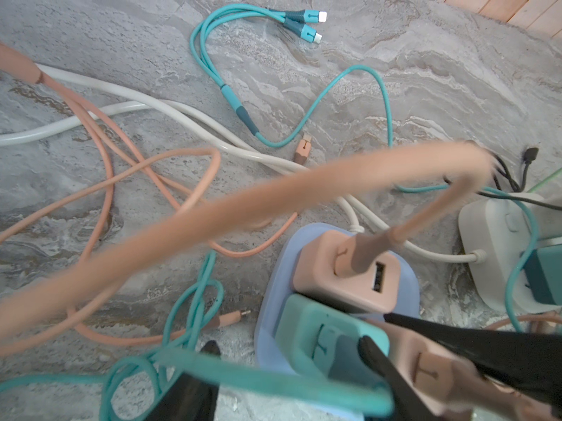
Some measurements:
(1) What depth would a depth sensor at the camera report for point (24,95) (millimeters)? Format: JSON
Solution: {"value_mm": 165}
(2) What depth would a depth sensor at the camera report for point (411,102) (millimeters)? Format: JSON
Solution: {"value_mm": 257}
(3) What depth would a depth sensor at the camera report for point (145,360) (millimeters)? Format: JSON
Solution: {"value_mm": 135}
